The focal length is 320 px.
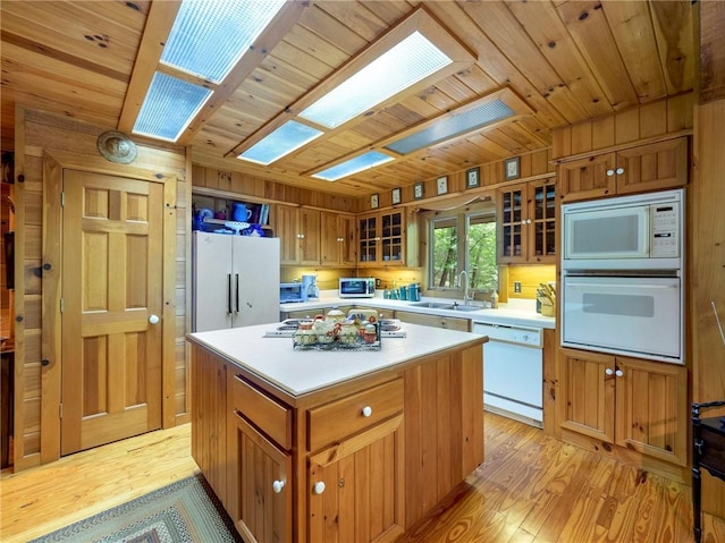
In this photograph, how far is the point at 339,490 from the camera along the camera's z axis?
1235mm

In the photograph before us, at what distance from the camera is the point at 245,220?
3.67 m

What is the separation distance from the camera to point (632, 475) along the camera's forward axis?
208cm

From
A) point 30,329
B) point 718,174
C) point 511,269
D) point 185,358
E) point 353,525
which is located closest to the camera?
point 353,525

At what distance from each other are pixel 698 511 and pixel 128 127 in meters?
4.15

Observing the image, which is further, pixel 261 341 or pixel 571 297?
pixel 571 297

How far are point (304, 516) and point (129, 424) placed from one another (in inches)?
87.2

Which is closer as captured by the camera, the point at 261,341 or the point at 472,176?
the point at 261,341

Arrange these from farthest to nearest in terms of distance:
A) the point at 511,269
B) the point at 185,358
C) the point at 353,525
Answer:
the point at 511,269 → the point at 185,358 → the point at 353,525

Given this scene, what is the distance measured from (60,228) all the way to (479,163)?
3.62m

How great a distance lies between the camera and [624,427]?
7.13 feet

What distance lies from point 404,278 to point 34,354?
12.1 ft

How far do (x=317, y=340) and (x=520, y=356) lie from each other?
6.39 feet

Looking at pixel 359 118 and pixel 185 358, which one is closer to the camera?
pixel 359 118

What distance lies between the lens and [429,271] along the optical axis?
4.26 metres

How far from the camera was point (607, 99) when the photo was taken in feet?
6.72

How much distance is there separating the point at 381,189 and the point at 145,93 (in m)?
2.88

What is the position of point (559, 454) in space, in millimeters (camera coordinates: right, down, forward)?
(1425, 1318, 2313)

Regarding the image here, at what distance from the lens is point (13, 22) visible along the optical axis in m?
1.46

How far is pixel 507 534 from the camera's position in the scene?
1606 millimetres

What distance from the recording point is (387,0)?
1.31m

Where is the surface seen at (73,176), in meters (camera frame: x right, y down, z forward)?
(-2.10, -0.69, 2.34)

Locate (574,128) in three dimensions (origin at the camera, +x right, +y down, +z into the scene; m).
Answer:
(1.59, -1.07, 2.40)
